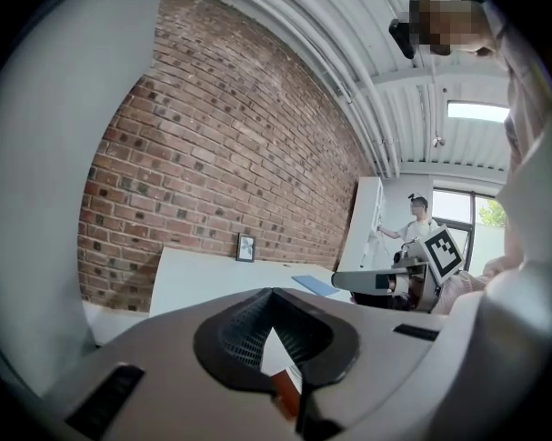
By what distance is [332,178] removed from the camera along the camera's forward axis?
4.245 feet

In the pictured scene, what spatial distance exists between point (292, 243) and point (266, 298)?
97.3 centimetres

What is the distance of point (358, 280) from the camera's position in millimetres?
164

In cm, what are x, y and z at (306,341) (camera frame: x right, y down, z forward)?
(2.0, 7.4, 6.7)

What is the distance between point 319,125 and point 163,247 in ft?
4.729

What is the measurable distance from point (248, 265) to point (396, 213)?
275.4 centimetres

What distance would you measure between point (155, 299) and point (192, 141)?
64.0 centimetres

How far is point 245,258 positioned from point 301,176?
70.7cm

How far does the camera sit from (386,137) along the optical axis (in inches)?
56.07

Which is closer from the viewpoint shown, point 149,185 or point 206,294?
point 206,294

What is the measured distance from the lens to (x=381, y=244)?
1999mm

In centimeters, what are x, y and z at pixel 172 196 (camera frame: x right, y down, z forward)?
(-45.8, -10.7, 51.7)

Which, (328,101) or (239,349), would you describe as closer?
(239,349)

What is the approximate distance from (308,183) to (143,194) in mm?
1055

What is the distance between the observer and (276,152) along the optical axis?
831 mm

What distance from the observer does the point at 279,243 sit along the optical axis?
968 mm

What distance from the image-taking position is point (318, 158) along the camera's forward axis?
1113mm

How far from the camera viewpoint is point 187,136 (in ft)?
1.671

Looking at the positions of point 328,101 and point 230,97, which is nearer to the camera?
point 230,97

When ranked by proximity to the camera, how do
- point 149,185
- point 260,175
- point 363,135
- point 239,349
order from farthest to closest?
point 363,135
point 260,175
point 149,185
point 239,349

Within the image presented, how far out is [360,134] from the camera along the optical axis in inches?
61.85

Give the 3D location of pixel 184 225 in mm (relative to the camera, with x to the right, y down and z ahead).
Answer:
(-427, 20, 567)

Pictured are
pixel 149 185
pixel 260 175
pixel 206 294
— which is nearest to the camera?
pixel 206 294
